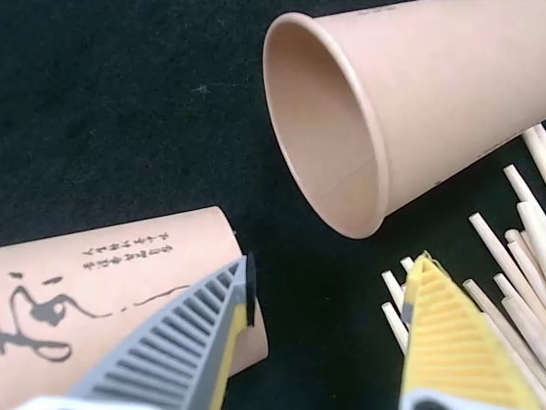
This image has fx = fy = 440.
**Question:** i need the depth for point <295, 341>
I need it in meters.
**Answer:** Its depth is about 0.176 m.

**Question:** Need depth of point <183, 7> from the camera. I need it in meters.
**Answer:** Its depth is about 0.187 m.

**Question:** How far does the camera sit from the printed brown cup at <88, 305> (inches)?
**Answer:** 4.3 in.

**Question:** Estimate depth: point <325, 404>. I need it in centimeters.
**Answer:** About 17.5 cm.

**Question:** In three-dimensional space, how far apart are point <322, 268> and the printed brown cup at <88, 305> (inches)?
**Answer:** 3.8 in

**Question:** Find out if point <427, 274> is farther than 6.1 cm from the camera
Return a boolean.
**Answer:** true

